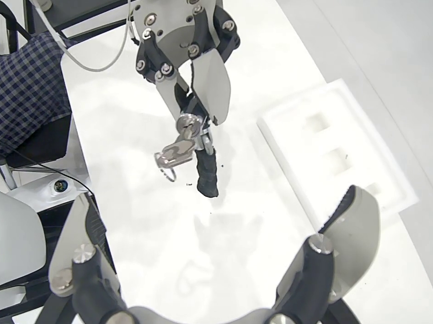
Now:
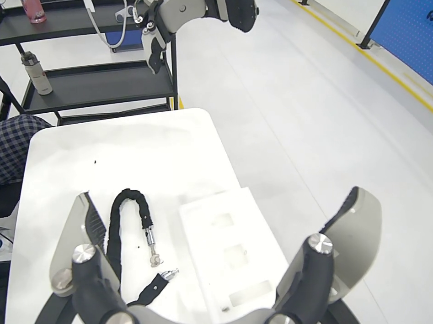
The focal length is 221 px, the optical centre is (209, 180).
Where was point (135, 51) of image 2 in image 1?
out of view
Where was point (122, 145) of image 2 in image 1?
hidden
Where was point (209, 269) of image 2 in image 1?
[309, 179]
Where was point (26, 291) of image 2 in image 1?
[123, 224]
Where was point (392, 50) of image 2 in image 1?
out of view
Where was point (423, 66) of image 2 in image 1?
out of view
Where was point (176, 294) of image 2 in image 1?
[274, 207]
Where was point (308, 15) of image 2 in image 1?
out of view
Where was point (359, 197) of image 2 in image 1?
on the gripper
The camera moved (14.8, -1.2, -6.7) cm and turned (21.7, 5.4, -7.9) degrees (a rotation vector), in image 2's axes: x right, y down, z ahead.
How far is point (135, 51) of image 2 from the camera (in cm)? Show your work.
In image 1: out of view, so can't triangulate
Depth ≈ 207.7 cm
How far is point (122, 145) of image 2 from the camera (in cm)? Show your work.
In image 1: hidden, so can't triangulate
Depth ≈ 69.2 cm
